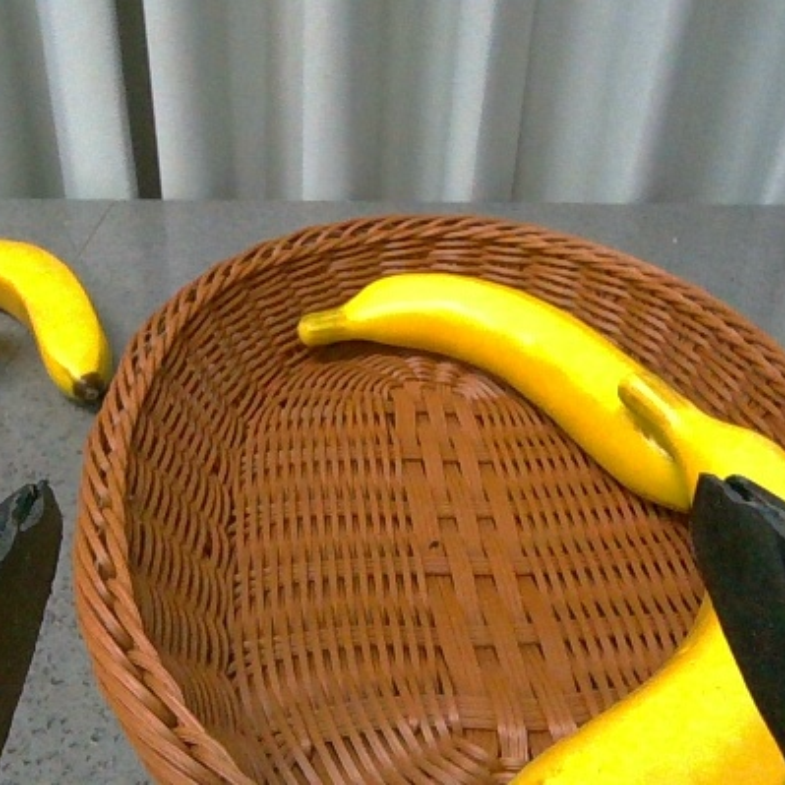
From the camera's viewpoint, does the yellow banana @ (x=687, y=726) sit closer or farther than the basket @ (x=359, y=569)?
closer

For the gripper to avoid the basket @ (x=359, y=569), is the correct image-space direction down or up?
up

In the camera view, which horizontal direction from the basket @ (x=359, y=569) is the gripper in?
left

